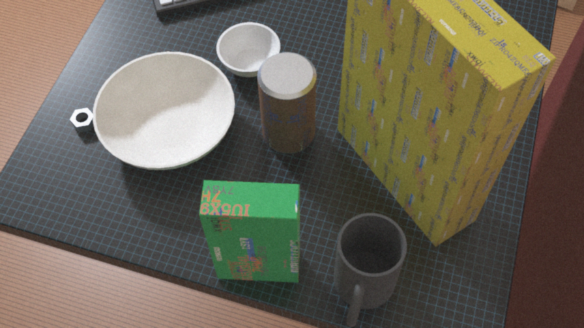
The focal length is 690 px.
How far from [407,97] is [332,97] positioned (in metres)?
0.239

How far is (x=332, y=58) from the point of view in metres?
0.929

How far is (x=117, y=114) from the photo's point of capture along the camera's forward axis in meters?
0.868

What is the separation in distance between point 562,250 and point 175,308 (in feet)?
3.221

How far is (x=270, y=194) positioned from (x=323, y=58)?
1.121 ft

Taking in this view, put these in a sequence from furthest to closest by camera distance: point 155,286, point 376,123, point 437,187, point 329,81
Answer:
point 155,286 > point 329,81 > point 376,123 > point 437,187

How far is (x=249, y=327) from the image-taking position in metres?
1.647

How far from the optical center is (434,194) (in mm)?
720

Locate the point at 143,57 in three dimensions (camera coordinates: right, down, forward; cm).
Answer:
(-19.0, -13.6, 87.7)

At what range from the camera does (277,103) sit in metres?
0.760

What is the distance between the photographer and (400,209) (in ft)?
2.665

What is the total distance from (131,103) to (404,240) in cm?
40.5

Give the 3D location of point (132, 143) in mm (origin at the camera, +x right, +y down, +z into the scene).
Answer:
(-199, -26, 855)

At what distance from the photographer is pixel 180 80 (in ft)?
2.936

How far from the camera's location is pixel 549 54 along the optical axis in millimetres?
546

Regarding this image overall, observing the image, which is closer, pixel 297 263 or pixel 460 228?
pixel 297 263

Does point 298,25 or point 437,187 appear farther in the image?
point 298,25
